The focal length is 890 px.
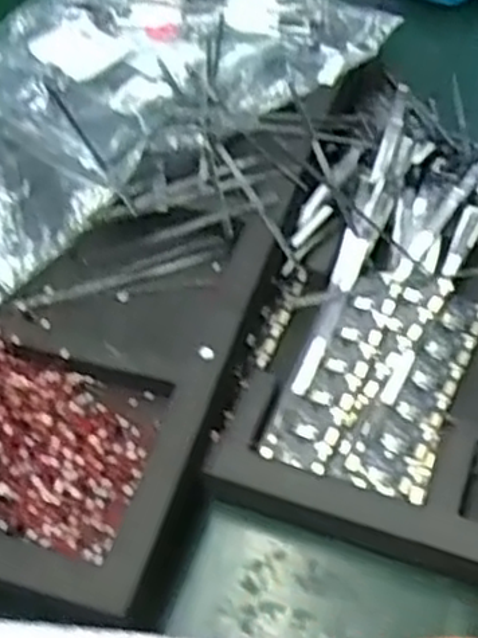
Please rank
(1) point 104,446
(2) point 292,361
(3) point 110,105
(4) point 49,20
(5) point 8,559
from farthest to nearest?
(4) point 49,20 → (3) point 110,105 → (2) point 292,361 → (1) point 104,446 → (5) point 8,559

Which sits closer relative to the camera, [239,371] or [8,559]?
[8,559]

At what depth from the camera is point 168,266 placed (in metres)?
0.536

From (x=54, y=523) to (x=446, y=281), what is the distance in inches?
10.41

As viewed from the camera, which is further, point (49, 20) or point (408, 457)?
point (49, 20)

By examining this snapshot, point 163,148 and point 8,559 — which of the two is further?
point 163,148

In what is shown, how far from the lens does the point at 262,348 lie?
533mm

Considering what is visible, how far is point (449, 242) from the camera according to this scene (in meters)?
0.544

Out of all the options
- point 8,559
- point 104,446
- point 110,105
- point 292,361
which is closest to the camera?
point 8,559

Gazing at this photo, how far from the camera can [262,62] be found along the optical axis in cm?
60.2

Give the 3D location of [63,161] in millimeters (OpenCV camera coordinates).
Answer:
(-109, -98, 555)

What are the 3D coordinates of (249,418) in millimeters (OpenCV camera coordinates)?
(6, 55, 490)

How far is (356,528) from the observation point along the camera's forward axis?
0.456 m

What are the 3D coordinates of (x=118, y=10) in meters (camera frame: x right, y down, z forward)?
(-0.088, -0.226, 0.649)

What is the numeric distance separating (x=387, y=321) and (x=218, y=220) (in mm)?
117

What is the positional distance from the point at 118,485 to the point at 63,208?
0.180 m

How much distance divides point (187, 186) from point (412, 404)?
0.630 ft

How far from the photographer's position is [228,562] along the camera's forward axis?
478 mm

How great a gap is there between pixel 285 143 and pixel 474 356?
0.177 meters

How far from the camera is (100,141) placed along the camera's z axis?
1.825 feet

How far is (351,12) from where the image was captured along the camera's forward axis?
2.044 feet

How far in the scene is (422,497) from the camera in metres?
0.470

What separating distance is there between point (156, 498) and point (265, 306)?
0.504ft
